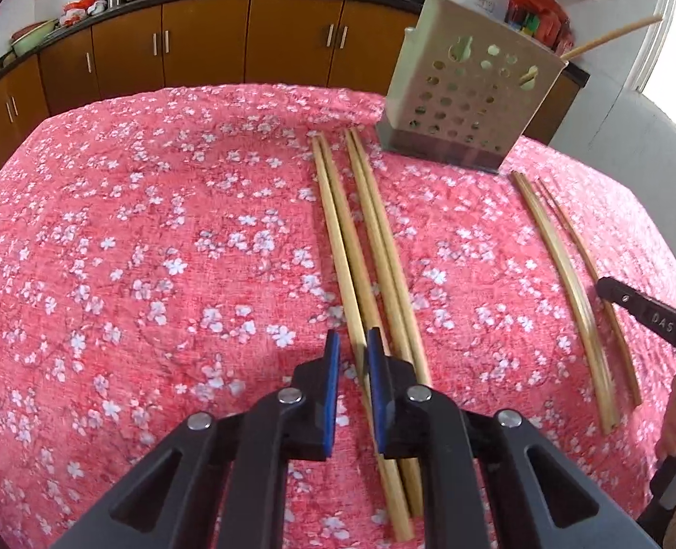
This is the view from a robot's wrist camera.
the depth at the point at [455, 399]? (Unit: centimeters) It's 12.6 centimeters away.
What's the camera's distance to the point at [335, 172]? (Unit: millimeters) The depth is 202 millimeters.
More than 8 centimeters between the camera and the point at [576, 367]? Yes.
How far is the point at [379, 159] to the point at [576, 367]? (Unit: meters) Somewhere around 0.221 meters.
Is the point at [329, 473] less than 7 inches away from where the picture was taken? Yes.
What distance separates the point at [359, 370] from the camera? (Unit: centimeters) Estimated at 12.6 centimeters.
